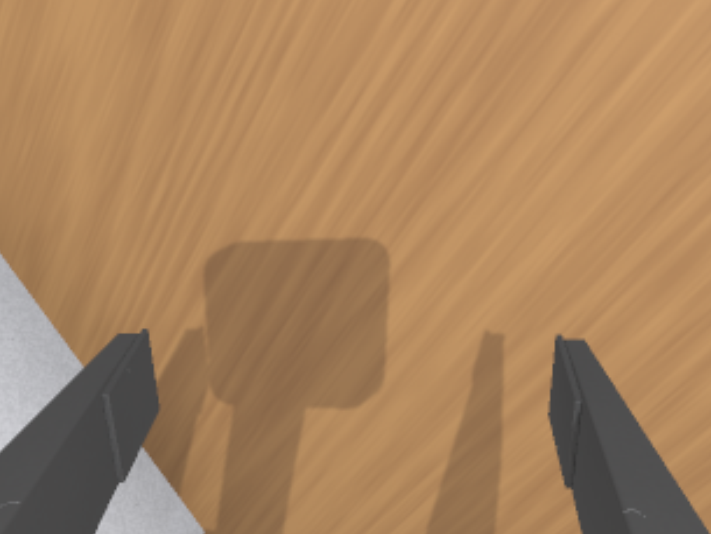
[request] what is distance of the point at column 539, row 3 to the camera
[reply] 14.5cm
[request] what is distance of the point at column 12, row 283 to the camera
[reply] 22.8cm
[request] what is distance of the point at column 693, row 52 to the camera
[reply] 14.0cm
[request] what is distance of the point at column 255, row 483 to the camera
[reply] 23.7cm
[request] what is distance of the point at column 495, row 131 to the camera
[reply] 16.0cm
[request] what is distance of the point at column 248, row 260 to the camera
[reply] 19.8cm
